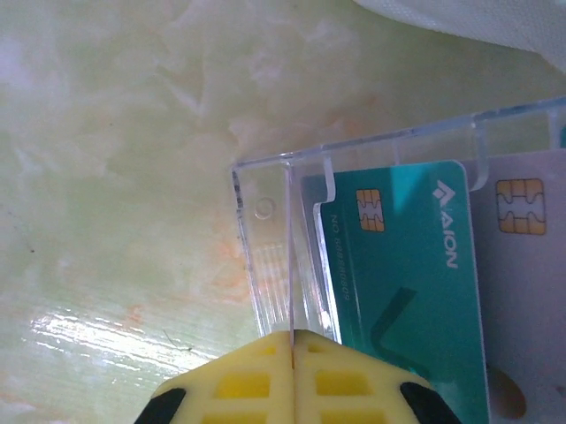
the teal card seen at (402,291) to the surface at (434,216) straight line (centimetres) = 2.2
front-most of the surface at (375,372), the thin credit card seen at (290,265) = surface at (375,372)
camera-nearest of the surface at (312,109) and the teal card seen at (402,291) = teal card seen at (402,291)
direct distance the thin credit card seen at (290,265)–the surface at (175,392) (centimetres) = 8.2
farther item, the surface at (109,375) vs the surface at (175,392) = surface at (109,375)
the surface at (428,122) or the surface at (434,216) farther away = surface at (428,122)
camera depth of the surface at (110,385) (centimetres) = 14.5
